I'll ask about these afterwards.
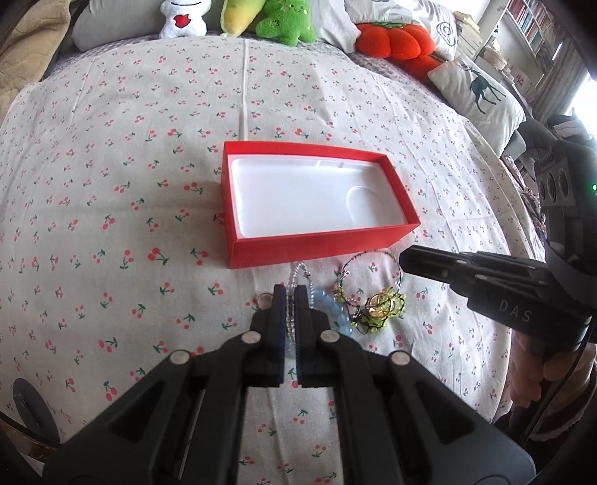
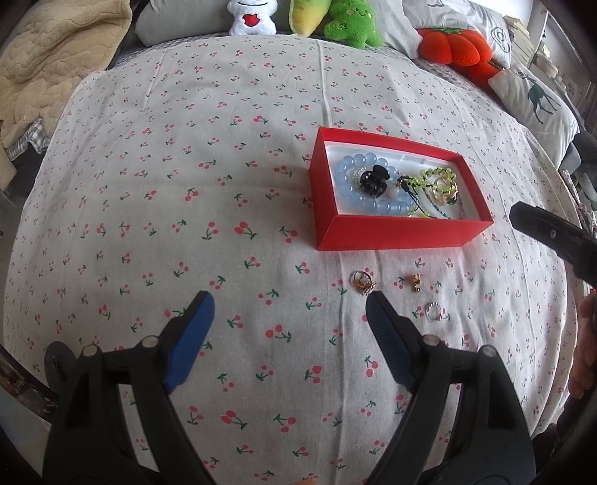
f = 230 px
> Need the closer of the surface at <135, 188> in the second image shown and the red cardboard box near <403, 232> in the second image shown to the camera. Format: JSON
{"answer": "red cardboard box near <403, 232> in the second image shown"}
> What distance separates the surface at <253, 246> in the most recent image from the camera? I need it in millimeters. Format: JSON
{"answer_mm": 182}
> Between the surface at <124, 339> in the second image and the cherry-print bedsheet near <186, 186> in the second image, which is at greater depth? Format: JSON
{"answer": "cherry-print bedsheet near <186, 186> in the second image"}
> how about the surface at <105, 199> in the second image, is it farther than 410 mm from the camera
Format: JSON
{"answer": false}
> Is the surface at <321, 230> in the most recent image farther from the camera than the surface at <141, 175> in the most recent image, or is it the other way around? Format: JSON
{"answer": "surface at <141, 175> in the most recent image"}
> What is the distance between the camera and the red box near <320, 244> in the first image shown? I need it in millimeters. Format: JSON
{"answer_mm": 183}
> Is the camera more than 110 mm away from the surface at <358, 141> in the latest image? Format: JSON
{"answer": true}
